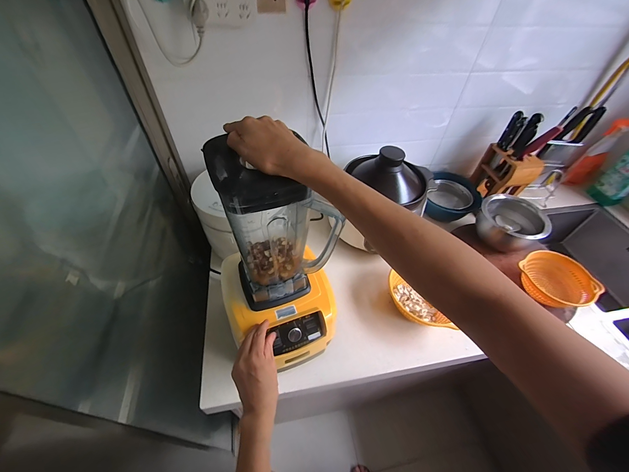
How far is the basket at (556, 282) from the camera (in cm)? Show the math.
Edges: (522, 285), (603, 286)
True size ≈ 21.4 cm
Size in the image = sqrt((603 - 522)^2 + (286 - 285)^2) = 81 px
Focal length ≈ 270 px
Depth = focal length * true size / size in the image = 270 * 21.4 / 81 = 71.3 cm
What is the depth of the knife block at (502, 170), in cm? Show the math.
Edges: (474, 170), (543, 170)
True size ≈ 23.2 cm
Size in the image = 543 - 474 = 69 px
Depth = focal length * true size / size in the image = 270 * 23.2 / 69 = 90.8 cm
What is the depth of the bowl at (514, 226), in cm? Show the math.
Edges: (475, 224), (552, 224)
True size ≈ 22.7 cm
Size in the image = 552 - 475 = 77 px
Depth = focal length * true size / size in the image = 270 * 22.7 / 77 = 79.6 cm
